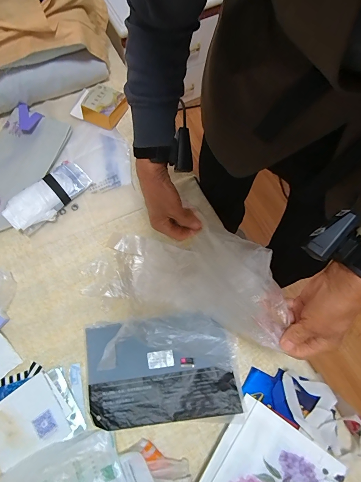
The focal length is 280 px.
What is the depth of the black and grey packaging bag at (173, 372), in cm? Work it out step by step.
Endpoints: (87, 379), (234, 361)
Physical size ≈ 28.6 cm
Size in the image = √((234 − 87)² + (379 − 361)²) = 148 px
Depth = focal length × physical size / size in the image = 280 × 28.6 / 148 = 54.1 cm
